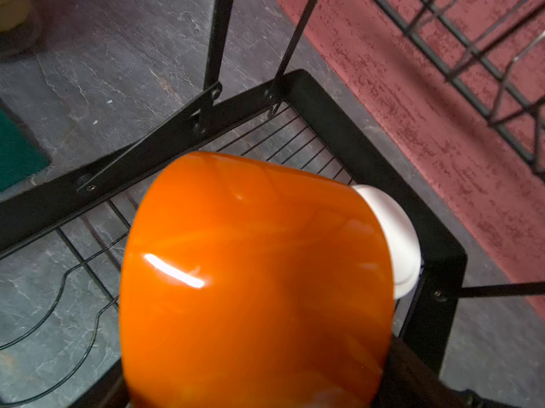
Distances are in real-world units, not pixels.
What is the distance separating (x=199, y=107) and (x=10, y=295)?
18.7 cm

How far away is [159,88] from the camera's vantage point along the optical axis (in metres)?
0.268

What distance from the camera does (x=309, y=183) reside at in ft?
0.268

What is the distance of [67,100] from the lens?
220 millimetres

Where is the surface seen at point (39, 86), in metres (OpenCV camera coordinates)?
(-0.232, -0.109, 0.214)

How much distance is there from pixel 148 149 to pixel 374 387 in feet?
0.593

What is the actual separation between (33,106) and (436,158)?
1.821ft

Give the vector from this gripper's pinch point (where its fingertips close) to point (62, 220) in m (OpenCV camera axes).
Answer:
(-0.149, -0.037, 0.067)

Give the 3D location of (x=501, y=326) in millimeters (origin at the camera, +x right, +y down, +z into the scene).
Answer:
(331, 166, 354)

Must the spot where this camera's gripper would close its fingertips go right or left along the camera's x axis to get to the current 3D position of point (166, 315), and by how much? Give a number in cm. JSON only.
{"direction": "left", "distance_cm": 2.0}

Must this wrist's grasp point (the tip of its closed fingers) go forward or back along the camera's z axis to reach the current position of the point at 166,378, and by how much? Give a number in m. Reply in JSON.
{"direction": "back", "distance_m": 0.038}

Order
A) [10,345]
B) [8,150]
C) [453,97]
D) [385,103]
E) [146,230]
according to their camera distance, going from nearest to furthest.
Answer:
[146,230] → [10,345] → [8,150] → [453,97] → [385,103]

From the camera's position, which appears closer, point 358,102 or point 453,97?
point 453,97

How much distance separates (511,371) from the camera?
329mm

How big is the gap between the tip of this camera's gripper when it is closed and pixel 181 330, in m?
0.047

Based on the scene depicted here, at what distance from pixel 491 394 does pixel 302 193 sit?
0.407 m

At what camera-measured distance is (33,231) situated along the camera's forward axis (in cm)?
14.9

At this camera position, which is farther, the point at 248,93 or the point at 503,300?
the point at 503,300

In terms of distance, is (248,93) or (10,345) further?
(248,93)

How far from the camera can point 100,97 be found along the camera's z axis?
23.6cm

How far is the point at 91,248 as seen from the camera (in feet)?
0.612

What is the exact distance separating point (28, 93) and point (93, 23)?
0.121 m

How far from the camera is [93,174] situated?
0.488 feet

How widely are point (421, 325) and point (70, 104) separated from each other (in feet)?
1.346

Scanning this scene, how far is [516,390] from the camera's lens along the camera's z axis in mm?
319

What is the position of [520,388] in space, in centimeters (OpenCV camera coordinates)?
(32.3, 22.6, 32.3)

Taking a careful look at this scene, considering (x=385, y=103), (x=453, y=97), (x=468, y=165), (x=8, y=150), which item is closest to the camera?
(x=8, y=150)
